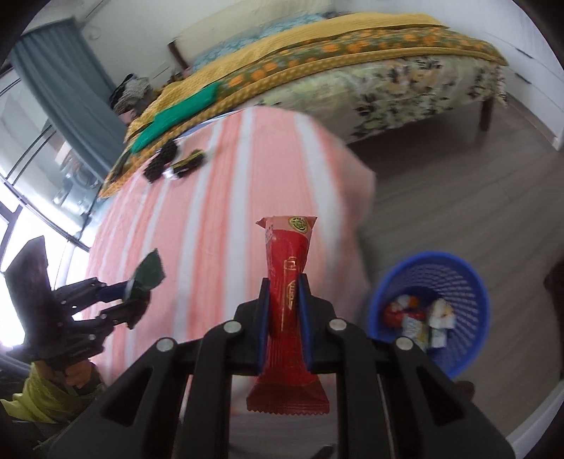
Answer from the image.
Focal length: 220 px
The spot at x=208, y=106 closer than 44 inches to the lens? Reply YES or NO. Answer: YES.
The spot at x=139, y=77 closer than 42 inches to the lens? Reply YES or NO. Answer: NO.
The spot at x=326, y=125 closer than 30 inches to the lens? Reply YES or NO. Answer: YES.
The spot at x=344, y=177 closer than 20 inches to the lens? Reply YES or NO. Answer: YES.
